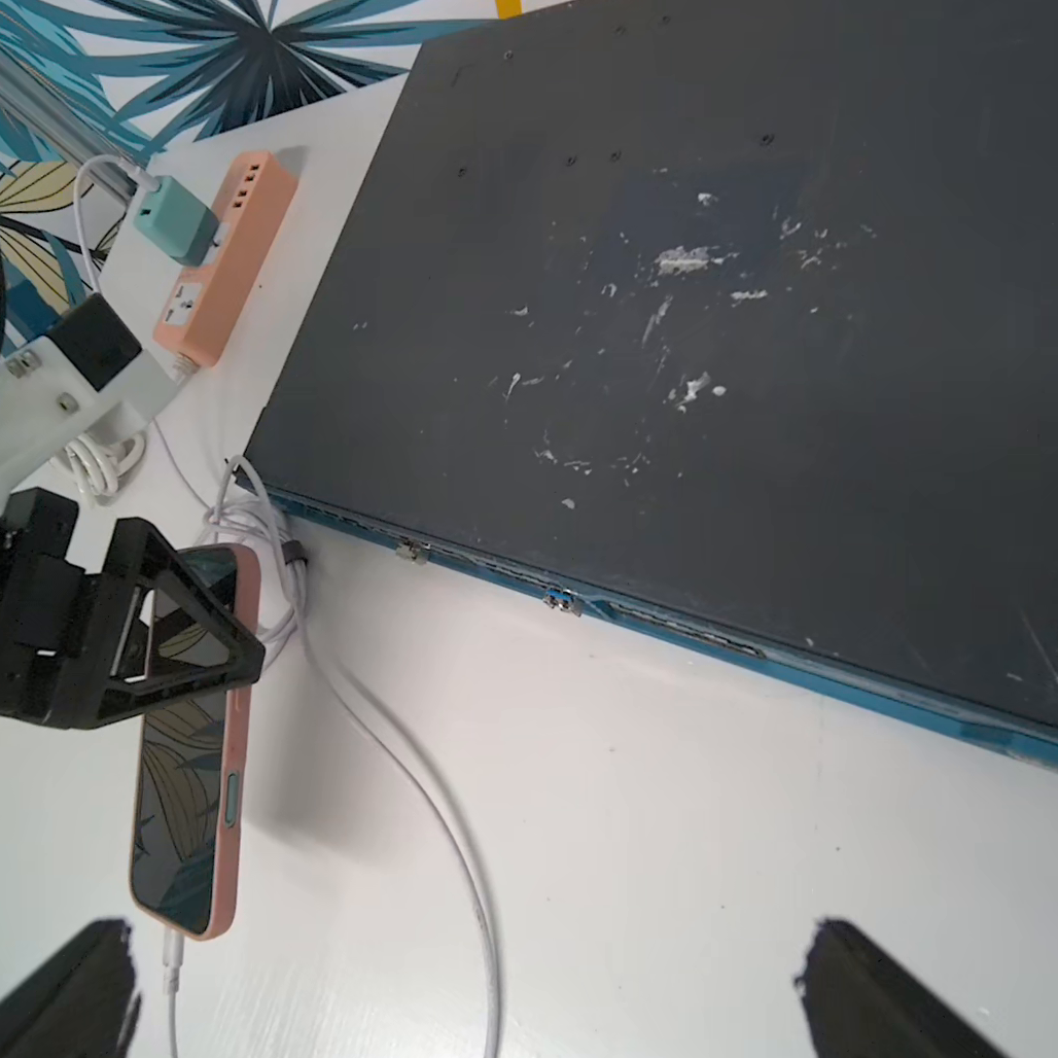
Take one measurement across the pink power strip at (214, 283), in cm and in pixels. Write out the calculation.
Real size ~ 16.2 cm
Edges: (181, 358), (272, 154)
Size in pixels = sqrt((272 - 181)**2 + (358 - 154)**2) = 223 px
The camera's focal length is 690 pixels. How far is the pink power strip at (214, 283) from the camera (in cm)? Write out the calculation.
Distance from the camera = focal length * real size / size in pixels = 690 * 16.2 / 223 = 50.1 cm
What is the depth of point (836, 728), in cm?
24.2
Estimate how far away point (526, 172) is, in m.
0.349
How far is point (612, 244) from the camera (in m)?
0.306
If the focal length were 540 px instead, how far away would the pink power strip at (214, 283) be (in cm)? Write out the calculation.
Distance from the camera = focal length * real size / size in pixels = 540 * 16.2 / 223 = 39.2 cm
